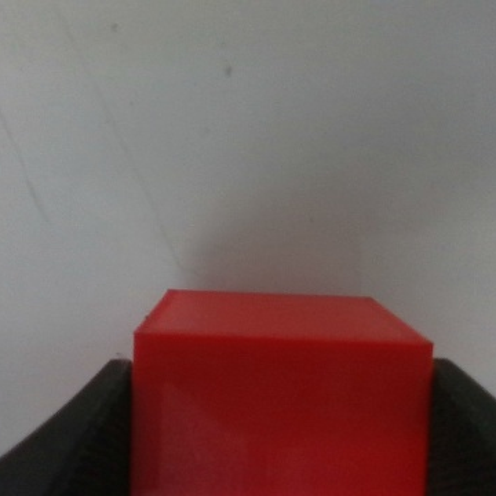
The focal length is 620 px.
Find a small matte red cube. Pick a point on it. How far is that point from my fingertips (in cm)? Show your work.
Where the fingertips would meet: pixel (273, 412), depth ~ 11.9 cm
Small matte red cube: pixel (283, 378), depth ~ 11.0 cm
Forward = object depth - fingertip depth = 11.0 - 11.9 = -0.9 cm
Right of the fingertips ~ 0.1 cm
Down from the fingertips ~ -0.8 cm
Distance = sqrt(forward**2 + right**2 + down**2) = sqrt((-0.9)**2 + 0.1**2 + (-0.8)**2) = 1.2 cm
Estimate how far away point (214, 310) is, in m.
0.135
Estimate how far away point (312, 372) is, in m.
0.110
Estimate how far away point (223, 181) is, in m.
0.158
